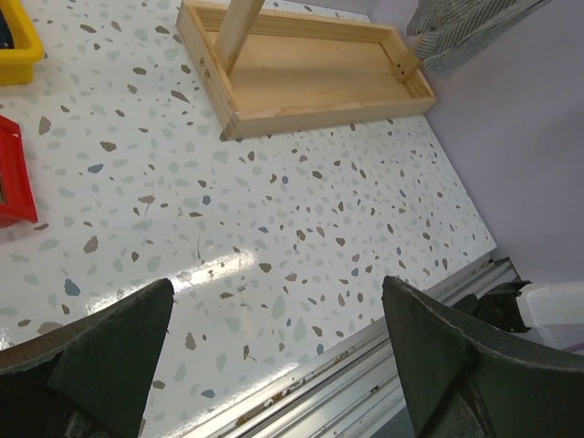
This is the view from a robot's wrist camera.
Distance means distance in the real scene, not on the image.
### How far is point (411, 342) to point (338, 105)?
24.0 in

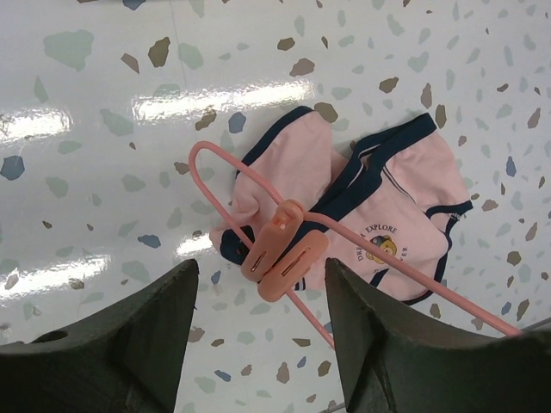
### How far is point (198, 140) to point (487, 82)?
10.6 in

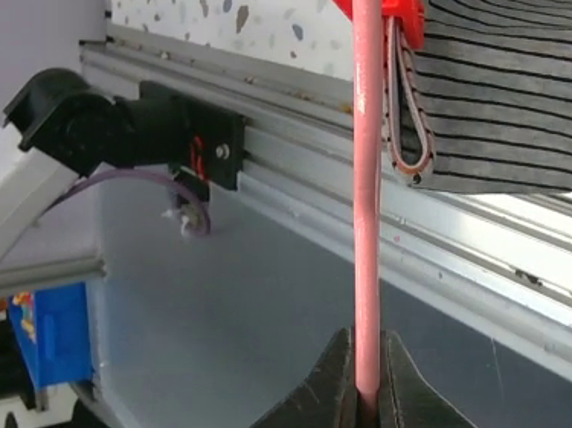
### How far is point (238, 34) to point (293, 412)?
19.2 in

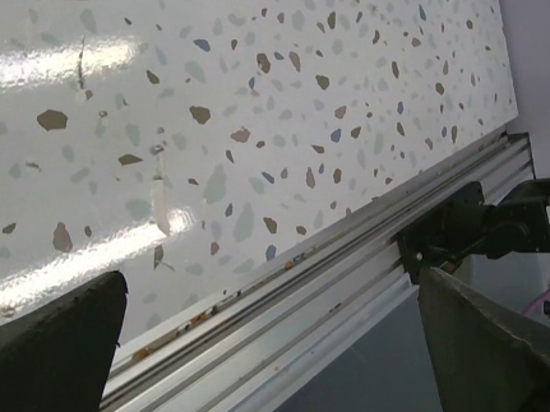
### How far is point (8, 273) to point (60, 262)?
1.3 in

